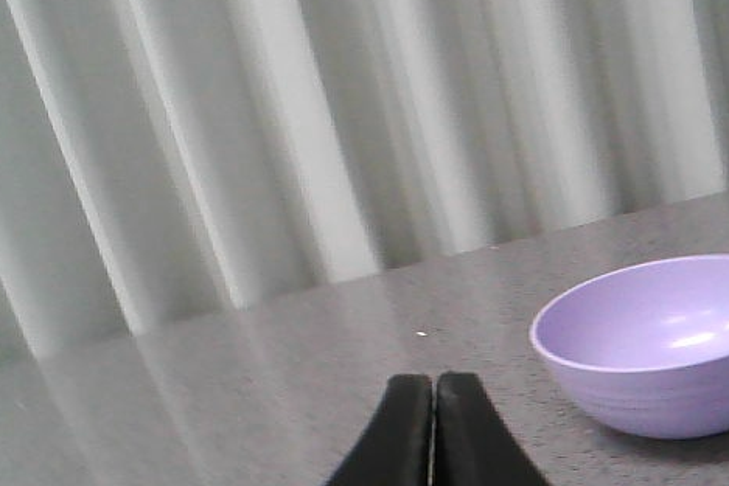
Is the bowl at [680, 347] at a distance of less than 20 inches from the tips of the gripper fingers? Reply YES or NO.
YES.
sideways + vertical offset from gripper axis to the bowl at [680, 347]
Right by 5.4 inches, then down by 5.5 inches.
